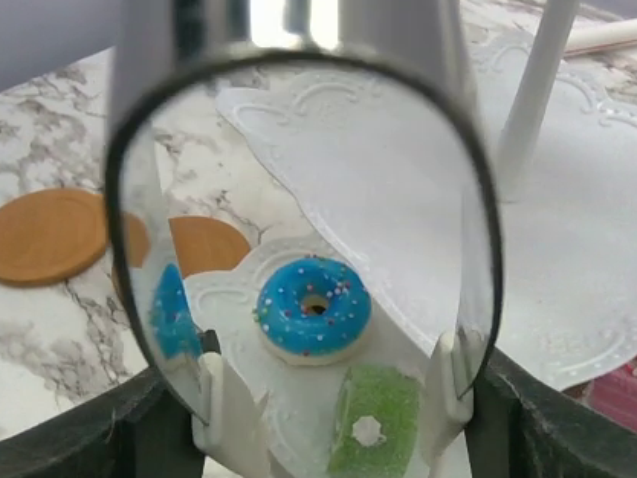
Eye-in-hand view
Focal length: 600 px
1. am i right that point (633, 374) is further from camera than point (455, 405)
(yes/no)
Yes.
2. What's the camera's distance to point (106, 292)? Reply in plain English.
The depth of point (106, 292) is 15.6 in.
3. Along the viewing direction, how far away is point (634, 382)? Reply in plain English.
The estimated depth of point (634, 382) from the camera is 11.5 in.
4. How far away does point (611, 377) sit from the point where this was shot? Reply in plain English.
The distance from the camera to point (611, 377) is 12.0 in.
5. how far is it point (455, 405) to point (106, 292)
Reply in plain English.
The distance of point (455, 405) from point (106, 292) is about 12.8 in.
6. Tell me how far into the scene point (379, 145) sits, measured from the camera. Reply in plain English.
Relative to the camera, point (379, 145) sits at a depth of 11.1 in.
